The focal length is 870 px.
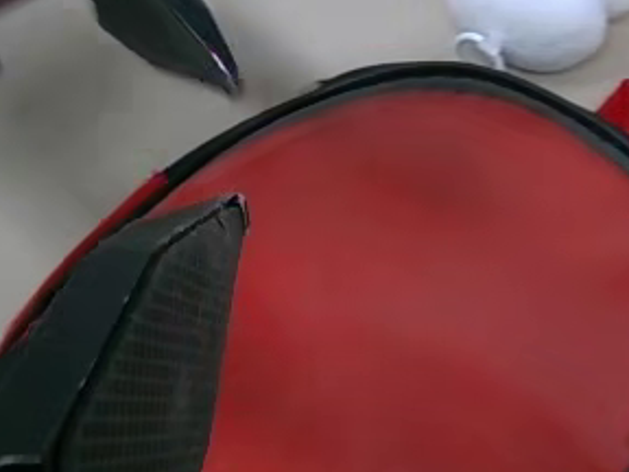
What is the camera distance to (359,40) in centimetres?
31.1

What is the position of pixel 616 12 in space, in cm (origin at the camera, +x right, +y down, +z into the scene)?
(10.6, -7.8, 28.7)

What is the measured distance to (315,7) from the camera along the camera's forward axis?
1.066 ft

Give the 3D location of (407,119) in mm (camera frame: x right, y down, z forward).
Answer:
(29, -36, 265)

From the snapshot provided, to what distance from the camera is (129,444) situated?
2.87 inches

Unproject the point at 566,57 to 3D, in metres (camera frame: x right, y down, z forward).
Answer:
(0.085, -0.059, 0.279)

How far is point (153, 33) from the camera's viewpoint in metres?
0.224

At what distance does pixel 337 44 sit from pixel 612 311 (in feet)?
0.482

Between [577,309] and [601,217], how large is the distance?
3.0 centimetres

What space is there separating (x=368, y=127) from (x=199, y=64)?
0.220ft

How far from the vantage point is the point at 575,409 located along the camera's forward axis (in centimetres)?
20.3

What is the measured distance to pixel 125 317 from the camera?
2.88 inches

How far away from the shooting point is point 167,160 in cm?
28.7

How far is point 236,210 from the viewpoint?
0.104m

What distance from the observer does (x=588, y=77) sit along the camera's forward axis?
28.3 cm
